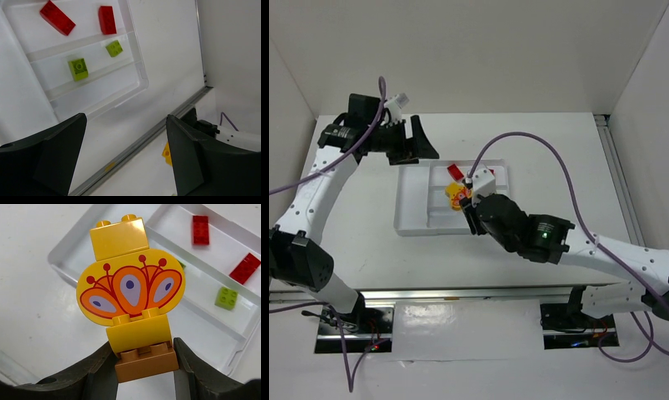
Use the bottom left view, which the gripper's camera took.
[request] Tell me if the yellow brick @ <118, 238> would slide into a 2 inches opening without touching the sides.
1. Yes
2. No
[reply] 1
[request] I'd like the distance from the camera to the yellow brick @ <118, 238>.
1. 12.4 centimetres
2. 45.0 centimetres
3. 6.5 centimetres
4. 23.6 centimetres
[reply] 1
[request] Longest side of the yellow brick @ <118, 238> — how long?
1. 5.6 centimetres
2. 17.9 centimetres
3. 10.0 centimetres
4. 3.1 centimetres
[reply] 4
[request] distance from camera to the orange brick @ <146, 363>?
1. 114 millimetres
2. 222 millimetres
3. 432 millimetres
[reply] 1
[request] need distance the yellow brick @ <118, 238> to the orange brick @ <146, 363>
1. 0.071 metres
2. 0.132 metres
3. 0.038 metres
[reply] 1
